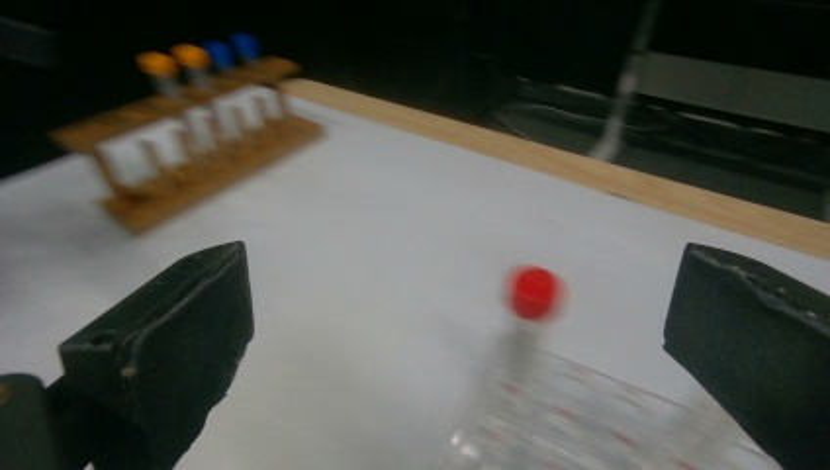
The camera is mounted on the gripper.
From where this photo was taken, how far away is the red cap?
Approximately 0.161 m

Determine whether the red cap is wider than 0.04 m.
No

